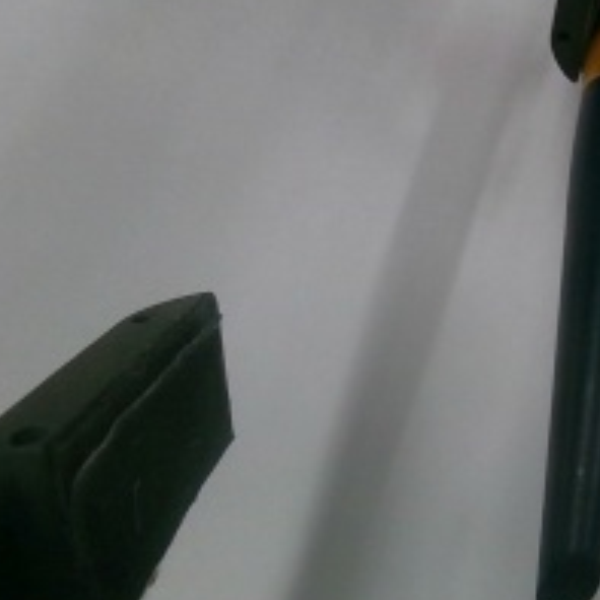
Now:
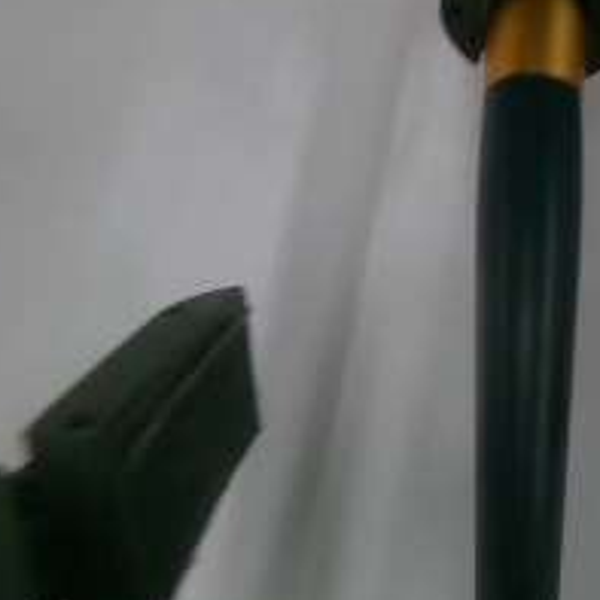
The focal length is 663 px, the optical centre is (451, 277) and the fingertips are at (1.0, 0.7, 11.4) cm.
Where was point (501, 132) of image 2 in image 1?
[593, 121]
